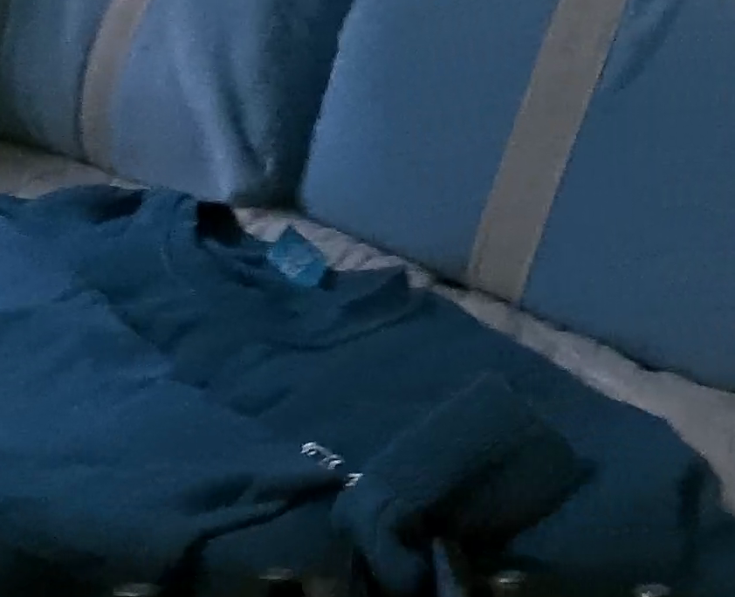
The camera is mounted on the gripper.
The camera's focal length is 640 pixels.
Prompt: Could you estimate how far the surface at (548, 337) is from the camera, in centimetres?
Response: 44.5 cm

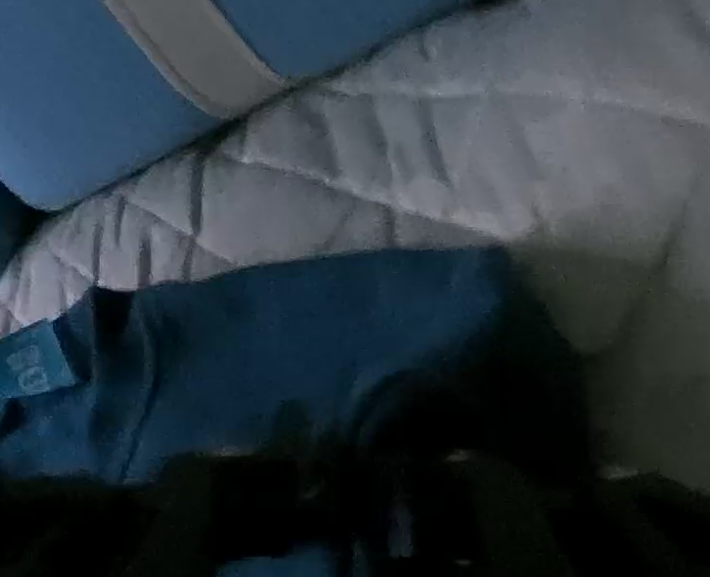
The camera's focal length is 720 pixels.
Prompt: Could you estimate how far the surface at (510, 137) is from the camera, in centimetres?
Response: 23.2 cm

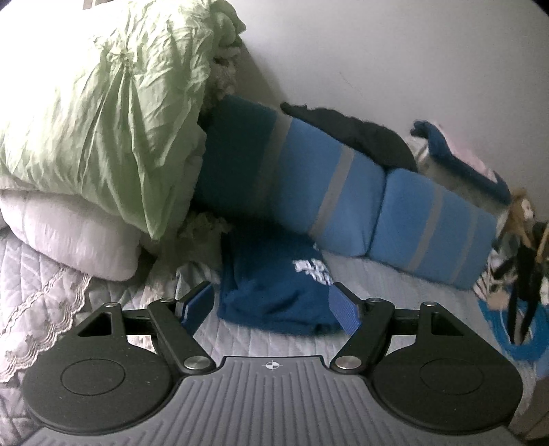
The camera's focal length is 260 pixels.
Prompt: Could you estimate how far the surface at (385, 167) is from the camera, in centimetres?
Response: 73.4 cm

